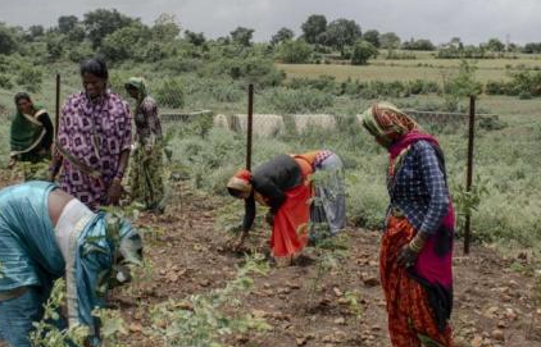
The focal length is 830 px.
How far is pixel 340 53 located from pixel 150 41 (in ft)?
65.7

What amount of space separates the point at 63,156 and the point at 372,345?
237 cm

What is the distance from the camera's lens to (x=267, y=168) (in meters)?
6.49

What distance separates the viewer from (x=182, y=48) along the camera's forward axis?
46.2 meters

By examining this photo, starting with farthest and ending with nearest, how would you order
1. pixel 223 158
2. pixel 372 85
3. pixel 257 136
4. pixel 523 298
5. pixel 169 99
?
1. pixel 372 85
2. pixel 169 99
3. pixel 257 136
4. pixel 223 158
5. pixel 523 298

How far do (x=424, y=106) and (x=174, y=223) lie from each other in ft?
58.2

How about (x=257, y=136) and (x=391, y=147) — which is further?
(x=257, y=136)

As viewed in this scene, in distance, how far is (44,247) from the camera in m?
3.92

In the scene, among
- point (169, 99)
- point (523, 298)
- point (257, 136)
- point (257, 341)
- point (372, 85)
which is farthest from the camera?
point (372, 85)

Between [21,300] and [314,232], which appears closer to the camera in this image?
[21,300]

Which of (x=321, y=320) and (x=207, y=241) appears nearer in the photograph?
(x=321, y=320)

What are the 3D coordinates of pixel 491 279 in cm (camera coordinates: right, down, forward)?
(177, 85, 663)

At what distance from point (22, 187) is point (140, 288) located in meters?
1.99

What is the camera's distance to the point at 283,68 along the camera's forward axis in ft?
147

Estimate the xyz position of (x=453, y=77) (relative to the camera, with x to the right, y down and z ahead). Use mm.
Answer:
(7710, -4059, 34754)

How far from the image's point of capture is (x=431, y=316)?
14.4 feet

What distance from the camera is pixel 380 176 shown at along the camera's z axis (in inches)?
435

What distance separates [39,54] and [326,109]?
3170cm

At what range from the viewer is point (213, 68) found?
3866 cm

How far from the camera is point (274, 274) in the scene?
6479 millimetres

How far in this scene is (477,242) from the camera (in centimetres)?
780

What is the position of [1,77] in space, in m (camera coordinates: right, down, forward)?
(-9.68, -3.47, 29.70)

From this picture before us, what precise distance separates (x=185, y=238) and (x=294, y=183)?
4.57ft
